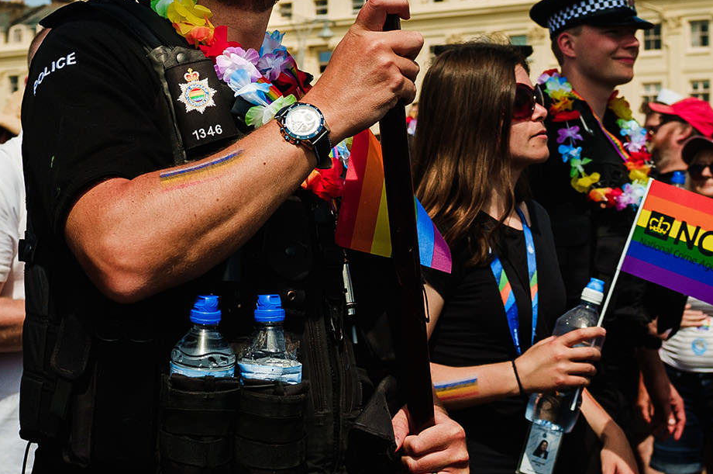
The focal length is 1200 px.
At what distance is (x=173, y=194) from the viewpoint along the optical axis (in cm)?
191

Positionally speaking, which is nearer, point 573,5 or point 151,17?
point 151,17

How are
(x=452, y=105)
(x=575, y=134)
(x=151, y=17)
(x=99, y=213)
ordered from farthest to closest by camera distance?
1. (x=575, y=134)
2. (x=452, y=105)
3. (x=151, y=17)
4. (x=99, y=213)

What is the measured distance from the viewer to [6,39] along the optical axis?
71.9m

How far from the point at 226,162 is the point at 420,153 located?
205cm

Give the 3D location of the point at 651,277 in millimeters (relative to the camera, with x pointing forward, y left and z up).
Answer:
(4082, -987, -132)

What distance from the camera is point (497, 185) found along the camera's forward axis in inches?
153

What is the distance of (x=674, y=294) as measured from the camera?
5.03 m

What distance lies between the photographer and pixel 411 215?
7.50ft

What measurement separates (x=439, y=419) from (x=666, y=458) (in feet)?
12.5

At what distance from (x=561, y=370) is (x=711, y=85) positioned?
179ft

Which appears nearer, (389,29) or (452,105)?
(389,29)

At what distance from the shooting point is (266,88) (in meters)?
2.34

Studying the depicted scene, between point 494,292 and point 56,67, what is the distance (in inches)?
75.3

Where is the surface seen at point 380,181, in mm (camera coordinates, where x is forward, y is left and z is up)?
(2462, -49, 115)

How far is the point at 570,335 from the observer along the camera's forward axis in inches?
139

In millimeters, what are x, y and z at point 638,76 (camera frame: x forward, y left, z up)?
(58580, -13665, 7813)

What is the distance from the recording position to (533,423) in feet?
11.8

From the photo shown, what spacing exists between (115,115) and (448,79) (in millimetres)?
2112

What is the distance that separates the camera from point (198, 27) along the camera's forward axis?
7.79ft

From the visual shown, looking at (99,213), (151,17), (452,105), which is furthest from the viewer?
(452,105)

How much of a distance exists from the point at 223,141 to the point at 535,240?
2.06 metres

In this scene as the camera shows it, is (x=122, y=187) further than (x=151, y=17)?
No
